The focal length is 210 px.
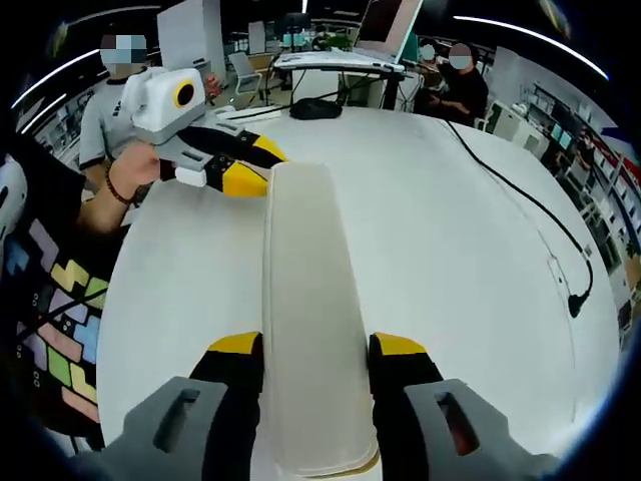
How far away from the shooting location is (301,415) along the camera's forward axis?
73 mm

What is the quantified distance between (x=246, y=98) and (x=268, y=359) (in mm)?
3122

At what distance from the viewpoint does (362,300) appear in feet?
0.501

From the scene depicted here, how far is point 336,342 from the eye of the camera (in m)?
0.100

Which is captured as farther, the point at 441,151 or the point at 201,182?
the point at 441,151

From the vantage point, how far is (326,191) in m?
0.165

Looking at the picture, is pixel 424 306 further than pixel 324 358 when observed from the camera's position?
Yes

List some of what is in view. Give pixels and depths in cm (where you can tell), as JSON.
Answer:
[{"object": "case", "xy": [305, 301], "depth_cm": 11.3}, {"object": "black mouse", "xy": [315, 107], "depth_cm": 34.0}, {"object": "raised laptop", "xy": [386, 20]}]

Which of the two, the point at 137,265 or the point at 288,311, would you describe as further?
the point at 137,265

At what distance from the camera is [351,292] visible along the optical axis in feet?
0.402

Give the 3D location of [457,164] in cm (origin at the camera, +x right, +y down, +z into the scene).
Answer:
(23.4, -12.7, 28.5)

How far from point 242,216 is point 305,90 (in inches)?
71.91

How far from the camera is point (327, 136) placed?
1.010 feet

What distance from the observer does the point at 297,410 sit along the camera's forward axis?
0.075 m

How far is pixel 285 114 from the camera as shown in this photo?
14.64 inches

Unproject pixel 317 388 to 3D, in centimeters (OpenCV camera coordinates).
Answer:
(0.0, 7.1, 8.4)

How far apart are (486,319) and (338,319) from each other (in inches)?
5.74

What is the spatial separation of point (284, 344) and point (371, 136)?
331 mm
